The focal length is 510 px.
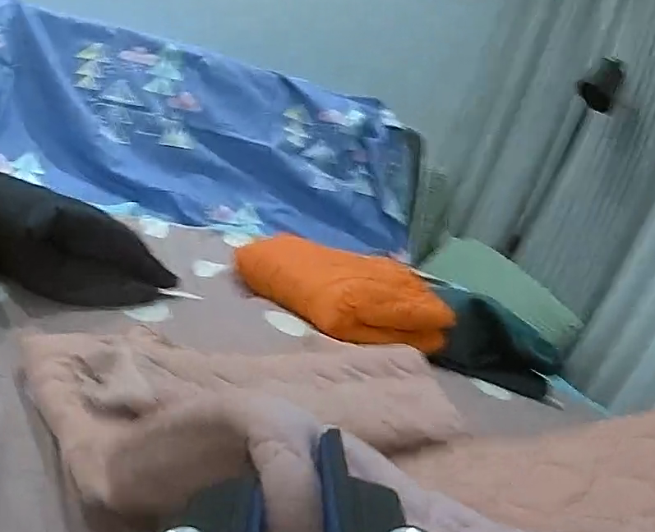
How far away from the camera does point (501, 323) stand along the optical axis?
789 millimetres

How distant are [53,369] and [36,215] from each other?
0.673 feet

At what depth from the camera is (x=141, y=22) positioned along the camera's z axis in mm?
1284

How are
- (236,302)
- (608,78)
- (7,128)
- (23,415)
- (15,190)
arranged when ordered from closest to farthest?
(23,415)
(15,190)
(236,302)
(7,128)
(608,78)

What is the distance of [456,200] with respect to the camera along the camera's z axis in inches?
76.24

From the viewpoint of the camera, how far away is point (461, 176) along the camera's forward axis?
195.2cm

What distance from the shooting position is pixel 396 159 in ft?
5.353

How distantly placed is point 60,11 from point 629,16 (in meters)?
1.791

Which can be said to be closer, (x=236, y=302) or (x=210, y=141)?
(x=236, y=302)

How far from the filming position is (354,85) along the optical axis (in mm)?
1700

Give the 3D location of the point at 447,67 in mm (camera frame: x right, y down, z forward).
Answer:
(480, -790, 1863)

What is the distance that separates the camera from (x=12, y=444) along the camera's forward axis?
313mm

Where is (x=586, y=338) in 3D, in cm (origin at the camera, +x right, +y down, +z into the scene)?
(78.3, 20.1, 137.2)

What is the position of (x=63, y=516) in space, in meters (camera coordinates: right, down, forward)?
(-0.180, 0.170, 0.282)

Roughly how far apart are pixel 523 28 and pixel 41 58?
172.5 cm

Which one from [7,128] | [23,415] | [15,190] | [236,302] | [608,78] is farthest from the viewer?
[608,78]

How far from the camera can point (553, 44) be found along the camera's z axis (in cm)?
161.7

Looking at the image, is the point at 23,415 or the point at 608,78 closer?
the point at 23,415

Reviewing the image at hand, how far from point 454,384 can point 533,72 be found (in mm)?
1480

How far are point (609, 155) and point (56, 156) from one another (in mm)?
1578

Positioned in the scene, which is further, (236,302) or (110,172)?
(110,172)

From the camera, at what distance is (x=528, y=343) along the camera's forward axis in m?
0.807

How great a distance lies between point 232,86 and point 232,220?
0.386 meters
